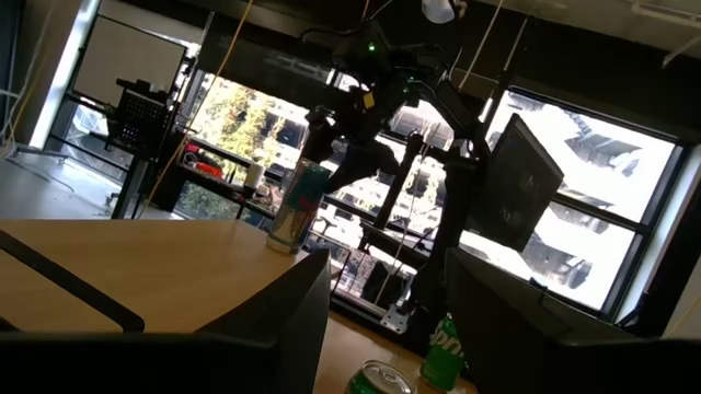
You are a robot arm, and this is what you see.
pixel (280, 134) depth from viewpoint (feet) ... 12.2
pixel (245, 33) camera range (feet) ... 12.2
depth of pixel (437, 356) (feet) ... 2.0
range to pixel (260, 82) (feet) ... 12.2
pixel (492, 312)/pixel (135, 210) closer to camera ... pixel (492, 312)
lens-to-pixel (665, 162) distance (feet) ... 10.4
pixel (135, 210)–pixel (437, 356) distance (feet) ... 9.2
